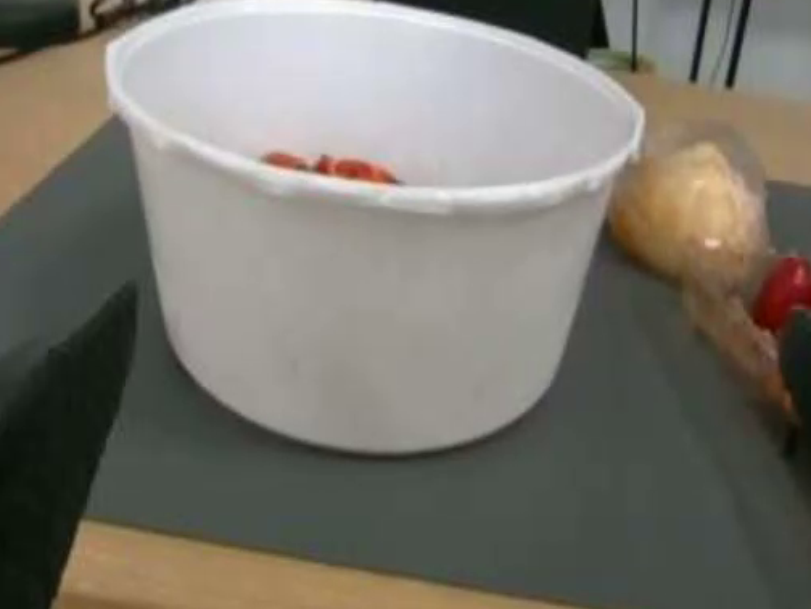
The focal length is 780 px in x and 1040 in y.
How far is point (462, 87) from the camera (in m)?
0.420
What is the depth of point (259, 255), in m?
0.255
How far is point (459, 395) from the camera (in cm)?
28.7
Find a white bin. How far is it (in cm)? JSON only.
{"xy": [356, 316], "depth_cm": 26.0}
